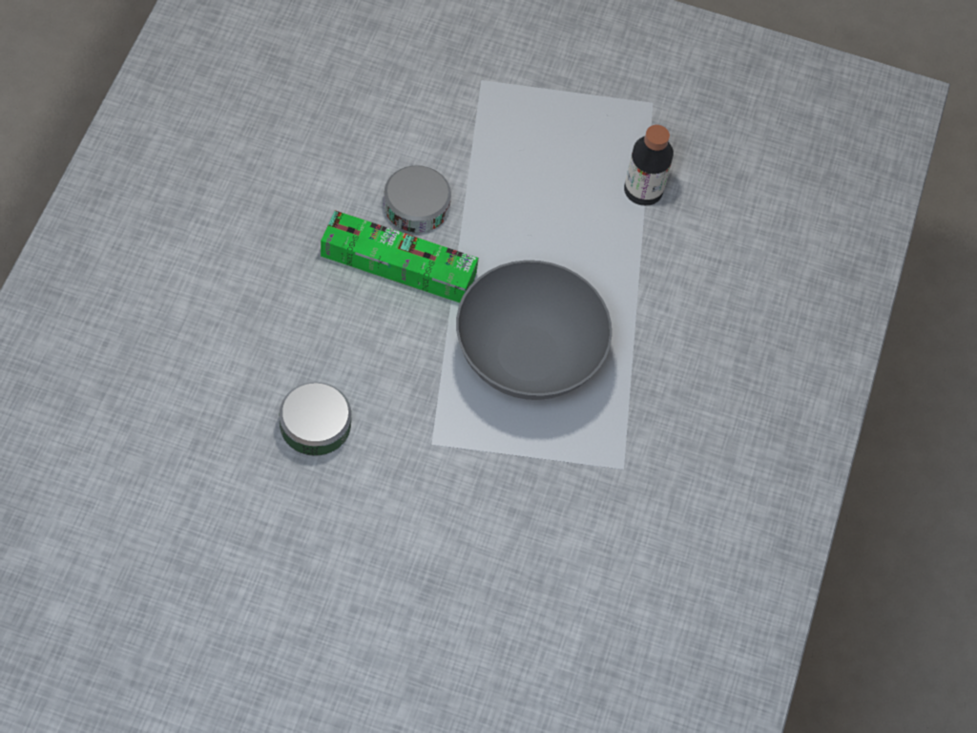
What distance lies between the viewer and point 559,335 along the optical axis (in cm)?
237.4

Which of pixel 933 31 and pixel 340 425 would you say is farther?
pixel 933 31

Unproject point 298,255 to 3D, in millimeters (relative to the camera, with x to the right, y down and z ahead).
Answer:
(-239, -139, 2410)

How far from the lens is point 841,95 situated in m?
2.599

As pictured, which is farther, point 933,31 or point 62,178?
point 933,31

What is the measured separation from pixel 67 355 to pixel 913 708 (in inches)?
57.75

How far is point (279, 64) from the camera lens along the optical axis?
2.553 m

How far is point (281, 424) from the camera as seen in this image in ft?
7.406

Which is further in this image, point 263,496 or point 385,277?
point 385,277

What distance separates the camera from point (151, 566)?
2.192 metres

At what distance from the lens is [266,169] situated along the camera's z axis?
2470 mm

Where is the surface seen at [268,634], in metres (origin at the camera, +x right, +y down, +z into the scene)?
(-0.247, 0.301, 2.163)

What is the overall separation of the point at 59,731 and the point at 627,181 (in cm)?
98.2

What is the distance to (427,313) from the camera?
2383mm

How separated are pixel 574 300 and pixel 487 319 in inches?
4.35

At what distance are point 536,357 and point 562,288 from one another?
9.1cm

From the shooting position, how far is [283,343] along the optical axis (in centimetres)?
234.7
